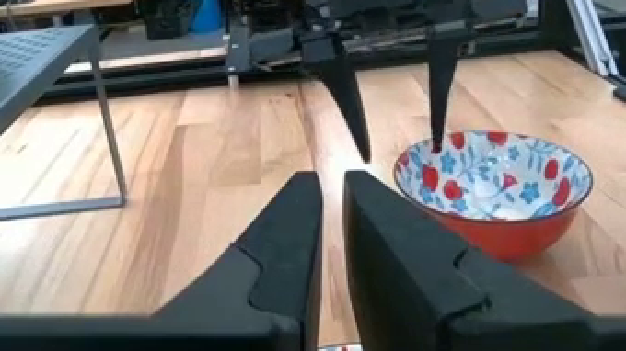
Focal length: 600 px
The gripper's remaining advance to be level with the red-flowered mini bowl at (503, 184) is 282 mm.
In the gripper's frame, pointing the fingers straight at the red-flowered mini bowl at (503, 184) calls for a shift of 148 mm to the right and 146 mm down.
